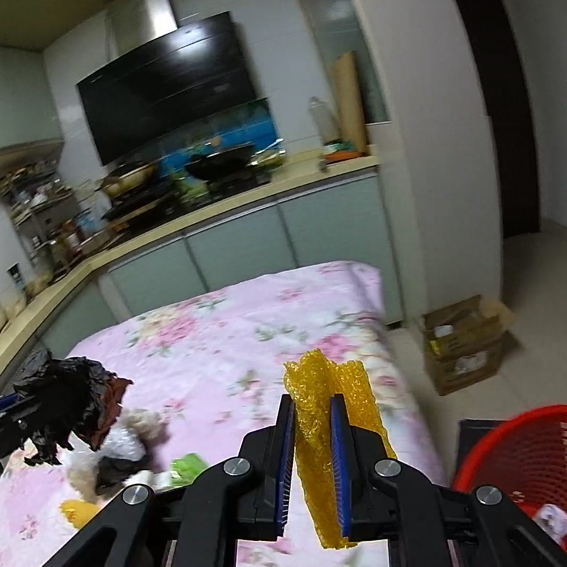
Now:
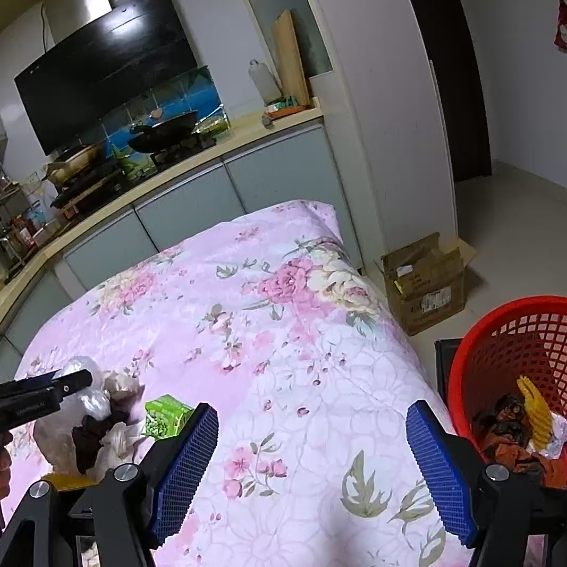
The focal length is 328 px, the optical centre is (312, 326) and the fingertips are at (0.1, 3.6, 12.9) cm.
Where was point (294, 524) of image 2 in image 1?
out of view
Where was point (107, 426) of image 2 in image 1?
[133, 469]
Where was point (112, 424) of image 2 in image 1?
[138, 469]
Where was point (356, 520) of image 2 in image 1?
out of view
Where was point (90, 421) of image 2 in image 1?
[119, 459]
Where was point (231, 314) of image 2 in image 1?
[263, 384]
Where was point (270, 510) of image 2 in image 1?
out of view
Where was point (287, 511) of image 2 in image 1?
out of view
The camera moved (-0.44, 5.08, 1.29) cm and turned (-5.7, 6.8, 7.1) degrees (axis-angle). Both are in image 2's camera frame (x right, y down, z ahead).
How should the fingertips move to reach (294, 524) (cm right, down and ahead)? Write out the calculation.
In image 1: out of view, so can't triangulate
Depth by eye ≈ 17.5 cm
Right of the camera ≈ -1.1 cm
Down from the camera ≈ 12.1 cm
Offset = (right, down, depth) − fingertips = (-1.1, 12.1, 17.5) − (0.1, 3.6, 12.9) = (-1.2, 8.5, 4.6) cm
Between the fingers? no
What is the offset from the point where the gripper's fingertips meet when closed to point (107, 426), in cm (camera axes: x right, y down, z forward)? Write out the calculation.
In image 1: (133, 469)
Lens distortion: too large to triangulate
Depth by eye ≈ 26.1 cm
Right of the camera ≈ -19.9 cm
Down from the camera ≈ 9.6 cm
Offset = (right, down, depth) − fingertips = (-19.9, 9.6, 26.1) − (0.1, 3.6, 12.9) = (-20.0, 6.0, 13.2) cm
Between the fingers? no
